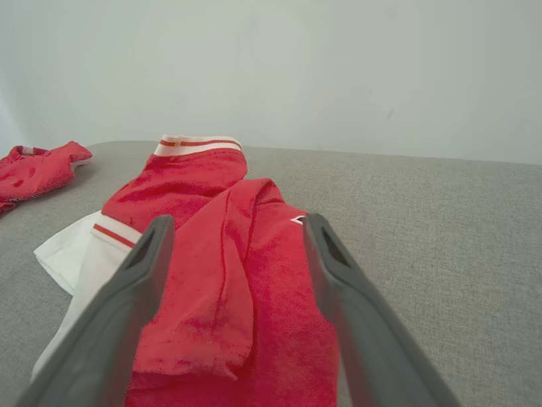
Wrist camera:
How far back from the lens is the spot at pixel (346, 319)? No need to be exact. 7 cm.
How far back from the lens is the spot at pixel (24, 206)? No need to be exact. 38 cm.
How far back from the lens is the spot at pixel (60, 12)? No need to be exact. 69 cm.
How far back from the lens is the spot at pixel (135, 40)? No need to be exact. 66 cm.
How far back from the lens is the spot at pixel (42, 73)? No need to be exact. 82 cm.
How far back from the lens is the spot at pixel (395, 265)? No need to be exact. 24 cm.
